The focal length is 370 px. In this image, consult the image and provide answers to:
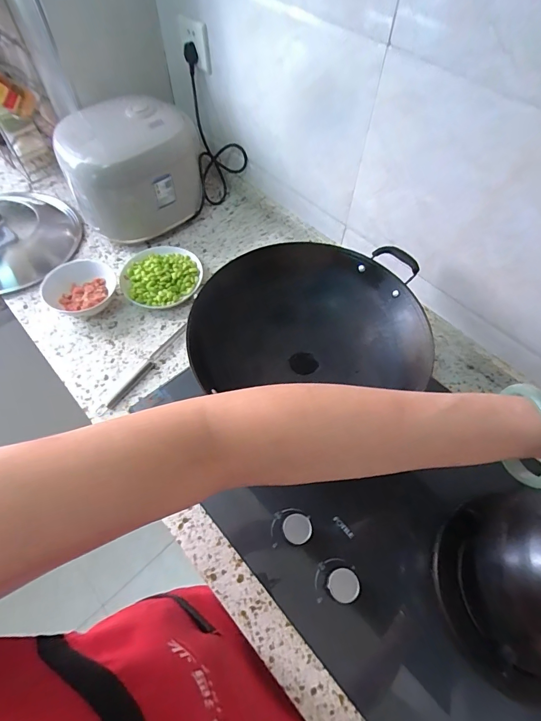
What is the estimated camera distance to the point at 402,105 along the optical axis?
0.54 metres

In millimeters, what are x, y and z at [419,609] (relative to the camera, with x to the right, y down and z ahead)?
(323, 541, 810)

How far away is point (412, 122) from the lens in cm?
53.9

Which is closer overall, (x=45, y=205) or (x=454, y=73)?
(x=454, y=73)

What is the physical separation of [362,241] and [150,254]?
0.45 metres

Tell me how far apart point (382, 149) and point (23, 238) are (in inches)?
30.95

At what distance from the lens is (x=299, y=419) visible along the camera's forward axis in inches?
9.43

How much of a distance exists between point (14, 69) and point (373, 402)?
103.3 centimetres

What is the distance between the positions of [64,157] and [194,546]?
2.423 ft

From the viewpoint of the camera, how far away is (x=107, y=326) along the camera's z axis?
740 millimetres

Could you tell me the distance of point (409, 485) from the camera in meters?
0.81

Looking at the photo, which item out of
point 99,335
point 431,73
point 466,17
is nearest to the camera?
point 466,17

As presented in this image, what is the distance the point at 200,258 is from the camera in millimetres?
846

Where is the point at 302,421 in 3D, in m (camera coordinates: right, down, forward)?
(0.020, 0.039, 0.239)

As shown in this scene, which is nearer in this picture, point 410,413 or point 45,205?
point 410,413

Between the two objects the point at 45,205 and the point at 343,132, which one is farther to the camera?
the point at 45,205

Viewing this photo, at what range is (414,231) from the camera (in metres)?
0.64

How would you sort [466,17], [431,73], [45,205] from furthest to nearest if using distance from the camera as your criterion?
1. [45,205]
2. [431,73]
3. [466,17]

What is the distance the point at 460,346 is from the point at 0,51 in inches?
42.40

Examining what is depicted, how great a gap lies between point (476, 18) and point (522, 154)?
0.16 m

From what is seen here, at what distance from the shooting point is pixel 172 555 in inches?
49.72

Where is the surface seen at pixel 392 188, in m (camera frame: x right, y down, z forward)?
(0.205, -0.288, 0.624)

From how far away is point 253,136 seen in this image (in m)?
0.81
